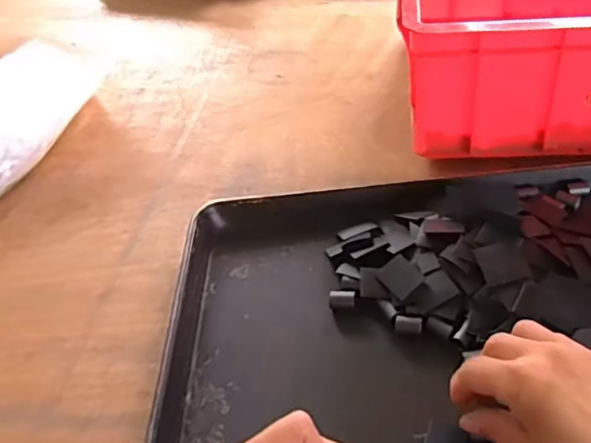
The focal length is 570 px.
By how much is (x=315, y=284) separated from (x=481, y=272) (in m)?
0.136

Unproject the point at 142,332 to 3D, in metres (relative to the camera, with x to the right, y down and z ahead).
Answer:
(-0.112, 0.083, 0.480)

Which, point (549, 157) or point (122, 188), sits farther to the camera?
point (122, 188)

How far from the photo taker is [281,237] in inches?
20.31

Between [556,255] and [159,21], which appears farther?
[159,21]

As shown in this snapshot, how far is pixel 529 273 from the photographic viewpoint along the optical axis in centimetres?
40.7

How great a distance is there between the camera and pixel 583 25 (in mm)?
422

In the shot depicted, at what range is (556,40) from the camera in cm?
43.6

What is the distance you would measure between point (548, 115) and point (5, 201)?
20.56 inches

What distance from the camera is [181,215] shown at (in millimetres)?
558

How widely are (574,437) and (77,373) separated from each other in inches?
13.74

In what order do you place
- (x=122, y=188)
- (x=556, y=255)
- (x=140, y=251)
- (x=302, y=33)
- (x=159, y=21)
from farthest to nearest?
(x=159, y=21)
(x=302, y=33)
(x=122, y=188)
(x=140, y=251)
(x=556, y=255)

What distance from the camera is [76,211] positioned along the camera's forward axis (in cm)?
58.7

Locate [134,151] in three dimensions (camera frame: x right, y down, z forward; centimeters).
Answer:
(-16.4, -7.7, 63.9)

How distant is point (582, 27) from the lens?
16.68 inches

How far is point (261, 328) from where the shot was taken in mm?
462

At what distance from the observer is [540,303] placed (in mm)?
389

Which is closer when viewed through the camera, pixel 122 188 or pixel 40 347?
pixel 40 347

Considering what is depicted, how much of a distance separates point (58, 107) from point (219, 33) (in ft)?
0.769

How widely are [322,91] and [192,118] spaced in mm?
150

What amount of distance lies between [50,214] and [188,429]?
27.4 centimetres

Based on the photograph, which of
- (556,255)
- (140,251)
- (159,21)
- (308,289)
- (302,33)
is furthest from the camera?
(159,21)

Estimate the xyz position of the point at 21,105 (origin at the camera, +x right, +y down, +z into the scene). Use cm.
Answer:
(-29.7, -13.3, 68.9)
